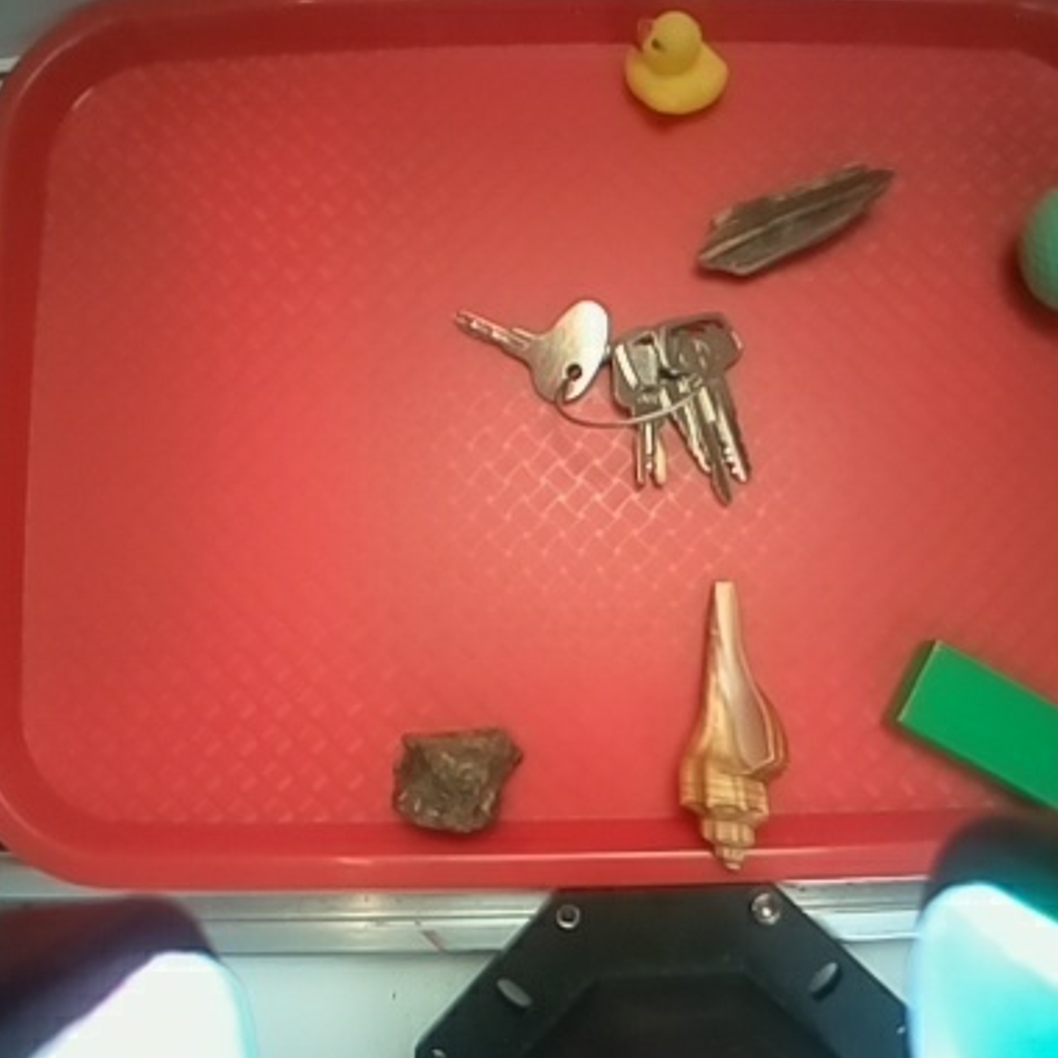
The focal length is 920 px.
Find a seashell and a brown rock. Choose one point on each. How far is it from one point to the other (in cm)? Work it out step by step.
Seashell: pixel (725, 725), depth ≈ 27.7 cm
Brown rock: pixel (460, 778), depth ≈ 26.3 cm
Gap in the image plane ≈ 7.9 cm
Depth gap = 27.7 - 26.3 = 1.4 cm
Total distance = √(gap in the image plane² + depth gap²) = √(7.9² + 1.4²) = 8.0 cm
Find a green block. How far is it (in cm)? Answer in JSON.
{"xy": [998, 719], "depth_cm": 28.1}
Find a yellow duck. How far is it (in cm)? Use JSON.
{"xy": [675, 70], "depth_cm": 29.9}
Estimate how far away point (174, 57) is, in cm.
30.8
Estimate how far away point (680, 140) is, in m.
0.309
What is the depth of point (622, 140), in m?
0.308
